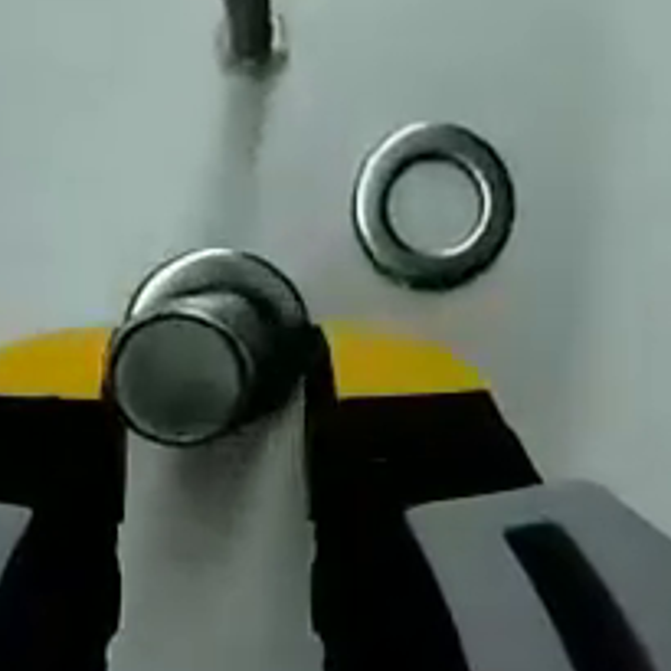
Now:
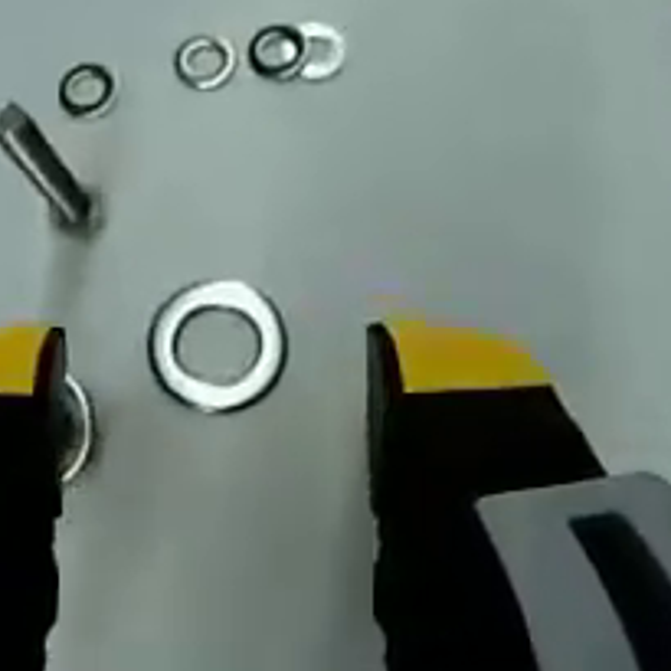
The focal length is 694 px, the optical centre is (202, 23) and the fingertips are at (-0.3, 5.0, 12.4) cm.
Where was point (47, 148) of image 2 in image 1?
out of view
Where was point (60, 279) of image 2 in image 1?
[234, 128]
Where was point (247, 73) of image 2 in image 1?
out of view
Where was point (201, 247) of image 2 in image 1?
[406, 84]
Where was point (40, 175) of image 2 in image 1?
out of view
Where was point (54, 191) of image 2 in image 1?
[242, 11]
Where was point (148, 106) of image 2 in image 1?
out of view
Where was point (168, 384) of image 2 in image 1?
[375, 250]
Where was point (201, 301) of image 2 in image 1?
[416, 148]
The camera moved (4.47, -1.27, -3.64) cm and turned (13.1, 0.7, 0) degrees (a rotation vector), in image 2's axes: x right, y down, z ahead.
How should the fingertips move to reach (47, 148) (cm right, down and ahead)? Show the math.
Same point in image 1: out of view, so can't triangulate
Depth ≈ 15.5 cm
Right of the camera ≈ -3.6 cm
Down from the camera ≈ 2.9 cm
From the fingertips = (right, down, depth) - fingertips = (-3.6, 2.9, 15.5) - (-0.3, 5.0, 12.4) = (-3.3, -2.1, 3.1) cm
Would the fingertips close on that exact spot? no
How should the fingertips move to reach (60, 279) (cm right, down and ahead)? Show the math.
Same point in image 1: (234, 128)
Lens distortion: significant, but it mostly cancels in the depth
With the camera's turn undone = (234, 128) rotated by (-13.1, -0.7, 0) degrees = (227, 299)
Disparity in x = 227 - 60 = 167 px
Pixels from centre = 227 - 202 = 25 px
Depth = (focal length · move right - pixels from centre · move ahead) / disparity = (694 · 4.47 - 25 · (-3.64)) / 167 = (3102.18 - (-91)) / 167 = 3193.18 / 167 = 19.1 cm
Right of the camera ≈ -4.2 cm
Down from the camera ≈ 7.5 cm
From the fingertips = (right, down, depth) - fingertips = (-4.2, 7.5, 19.1) - (-0.3, 5.0, 12.4) = (-3.9, 2.5, 6.7) cm
Would the fingertips close on that exact spot? no
